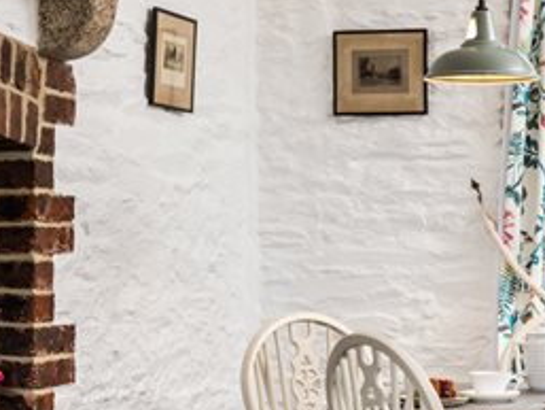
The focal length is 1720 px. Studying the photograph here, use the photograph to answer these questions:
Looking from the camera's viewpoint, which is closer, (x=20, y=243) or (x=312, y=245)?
(x=20, y=243)

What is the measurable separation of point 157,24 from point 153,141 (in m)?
0.37

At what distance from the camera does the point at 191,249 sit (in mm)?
5694

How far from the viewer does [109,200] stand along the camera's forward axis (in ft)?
16.8

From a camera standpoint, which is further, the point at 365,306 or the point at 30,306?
the point at 365,306

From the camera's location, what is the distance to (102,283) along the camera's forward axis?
16.6 ft

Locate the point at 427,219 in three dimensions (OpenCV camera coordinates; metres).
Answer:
(0.55, 0.05, 6.10)

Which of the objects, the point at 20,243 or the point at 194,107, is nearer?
the point at 20,243

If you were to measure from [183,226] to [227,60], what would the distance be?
28.2 inches

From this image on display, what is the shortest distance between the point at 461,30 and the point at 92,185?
1.73 meters

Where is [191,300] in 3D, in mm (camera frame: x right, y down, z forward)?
(-268, 317, 5698)

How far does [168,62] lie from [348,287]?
1.18 meters

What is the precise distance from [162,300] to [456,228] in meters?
1.18

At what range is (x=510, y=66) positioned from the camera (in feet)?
15.5

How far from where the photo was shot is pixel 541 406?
4462mm

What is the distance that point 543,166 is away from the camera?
230 inches

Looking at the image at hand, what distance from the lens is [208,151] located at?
19.2 ft

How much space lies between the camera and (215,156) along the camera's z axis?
5.90m

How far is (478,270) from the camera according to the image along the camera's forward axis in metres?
6.03

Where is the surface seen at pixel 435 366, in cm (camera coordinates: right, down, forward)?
(58, 57, 606)

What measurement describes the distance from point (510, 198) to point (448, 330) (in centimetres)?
54
